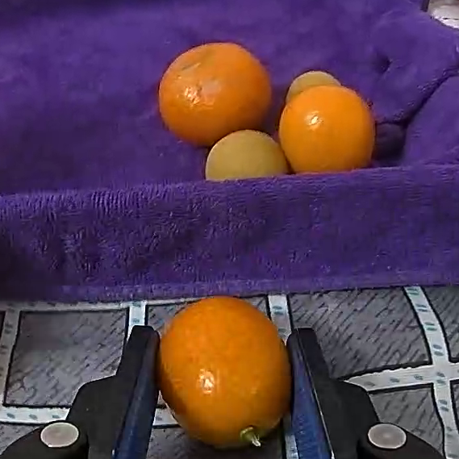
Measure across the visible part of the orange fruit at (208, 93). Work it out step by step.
True size ≈ 4.2 cm
Opposite edges: (160, 113), (266, 71)
Size in the image = √((266 − 160)² + (113 − 71)²) = 114 px
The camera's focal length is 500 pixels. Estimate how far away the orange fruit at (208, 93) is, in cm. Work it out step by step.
Distance from the camera = focal length × true size ÷ size in the image = 500 × 4.2 ÷ 114 = 18.4 cm
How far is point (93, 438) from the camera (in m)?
0.08
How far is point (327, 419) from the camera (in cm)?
8.2
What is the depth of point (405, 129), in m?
0.18
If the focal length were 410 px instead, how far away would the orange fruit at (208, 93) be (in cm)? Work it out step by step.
Distance from the camera = focal length × true size ÷ size in the image = 410 × 4.2 ÷ 114 = 15.1 cm
